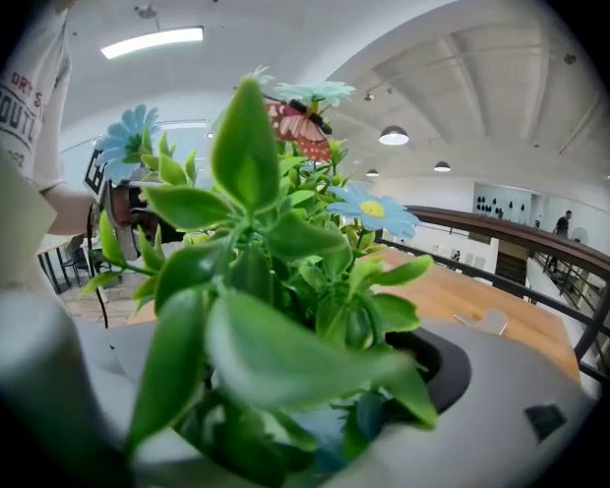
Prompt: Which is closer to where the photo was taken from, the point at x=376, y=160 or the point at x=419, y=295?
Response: point at x=419, y=295

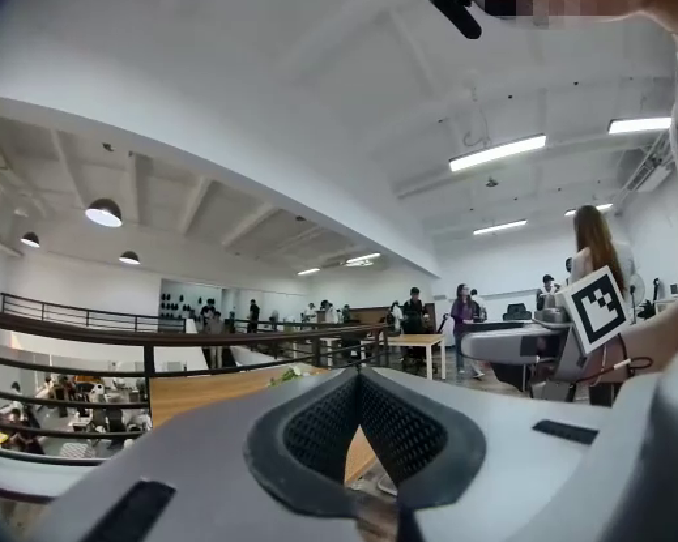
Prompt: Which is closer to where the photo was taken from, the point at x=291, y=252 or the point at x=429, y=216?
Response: point at x=429, y=216

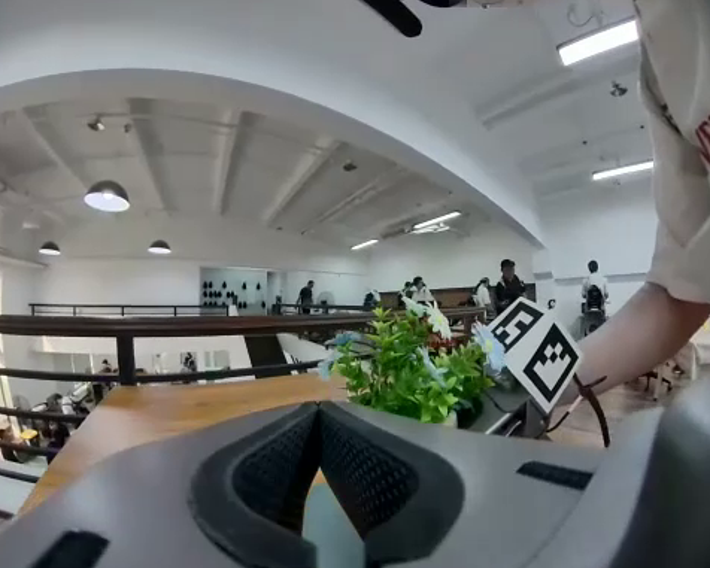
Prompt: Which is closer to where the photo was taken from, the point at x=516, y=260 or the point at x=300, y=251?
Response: point at x=516, y=260

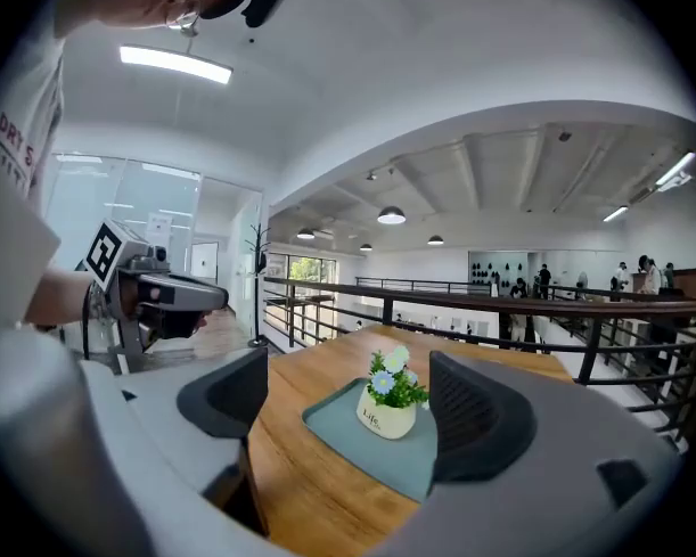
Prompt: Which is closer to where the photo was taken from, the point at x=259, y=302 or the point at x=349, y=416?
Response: point at x=349, y=416

